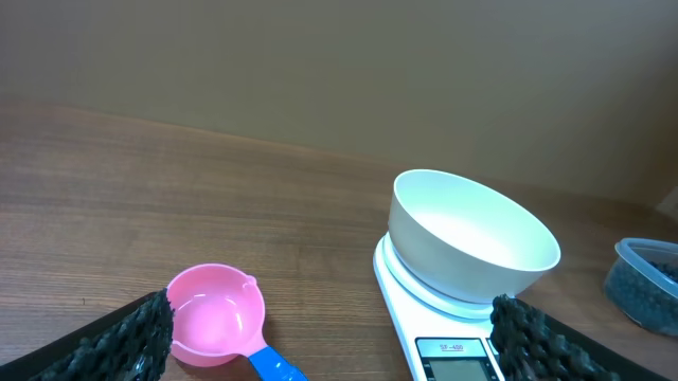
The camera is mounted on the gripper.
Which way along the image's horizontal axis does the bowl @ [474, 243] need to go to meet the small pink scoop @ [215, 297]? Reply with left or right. left
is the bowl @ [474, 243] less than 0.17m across yes
